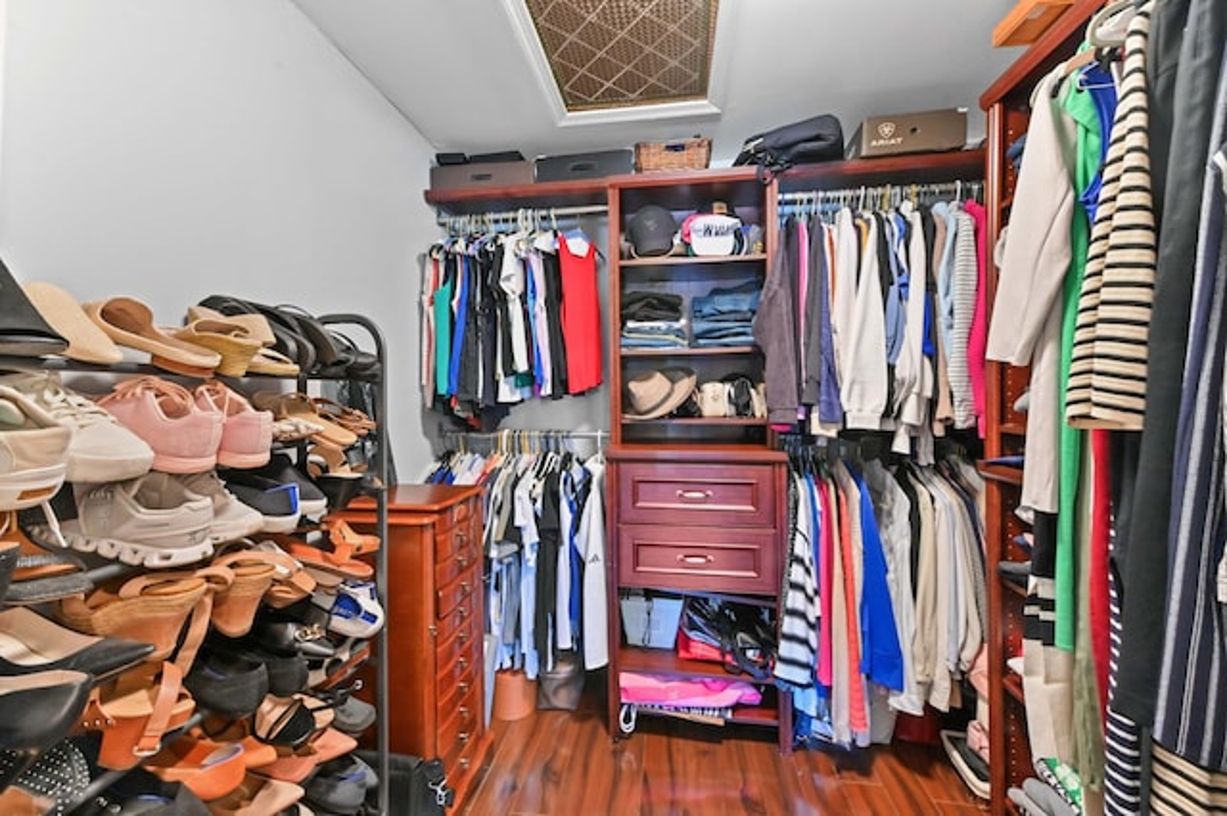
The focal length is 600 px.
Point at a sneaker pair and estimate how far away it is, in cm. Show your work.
Location: (154, 520)
Endpoints: (31, 529), (257, 514)
Apparent size = sqrt((257 - 31)**2 + (529 - 514)**2) = 226 px
True size ~ 31.7 cm
Depth = focal length * true size / apparent size = 600 * 31.7 / 226 = 84.2 cm
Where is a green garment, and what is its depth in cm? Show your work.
Location: (1078, 462)
Endpoints: (1072, 83), (1089, 784)
Apparent size = sqrt((1089 - 1072)**2 + (784 - 83)**2) = 701 px
True size ~ 115.1 cm
Depth = focal length * true size / apparent size = 600 * 115.1 / 701 = 98.5 cm
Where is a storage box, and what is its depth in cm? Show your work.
Location: (909, 133)
Endpoints: (848, 142), (965, 125)
Apparent size = sqrt((965 - 848)**2 + (142 - 125)**2) = 118 px
True size ~ 37.3 cm
Depth = focal length * true size / apparent size = 600 * 37.3 / 118 = 189.7 cm
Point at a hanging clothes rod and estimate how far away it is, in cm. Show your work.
Location: (880, 194)
Endpoints: (777, 202), (982, 188)
Apparent size = sqrt((982 - 777)**2 + (202 - 188)**2) = 205 px
True size ~ 70.0 cm
Depth = focal length * true size / apparent size = 600 * 70.0 / 205 = 204.9 cm
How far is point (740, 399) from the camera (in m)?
2.04
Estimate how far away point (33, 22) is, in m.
0.98
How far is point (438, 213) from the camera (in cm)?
231.8
